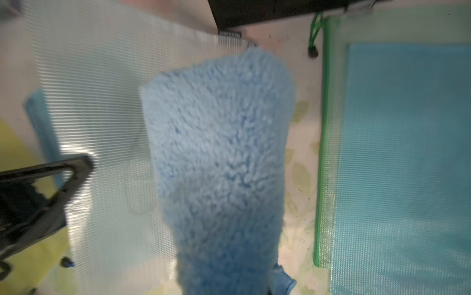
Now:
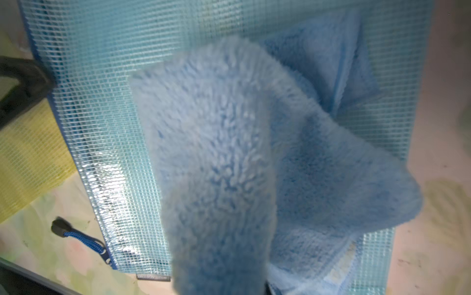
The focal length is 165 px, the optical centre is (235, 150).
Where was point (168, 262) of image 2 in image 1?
[134, 260]
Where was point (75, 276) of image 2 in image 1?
out of view
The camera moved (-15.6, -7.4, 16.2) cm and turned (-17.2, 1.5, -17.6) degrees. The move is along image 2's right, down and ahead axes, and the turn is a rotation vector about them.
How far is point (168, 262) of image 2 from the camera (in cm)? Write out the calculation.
Same point in image 1: (134, 260)
Lens distortion: small, but non-square pixels can throw off triangulation
Depth by eye ≈ 15.8 cm
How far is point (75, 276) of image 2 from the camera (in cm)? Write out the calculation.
Same point in image 1: out of view, so can't triangulate
Depth by eye ≈ 19.0 cm
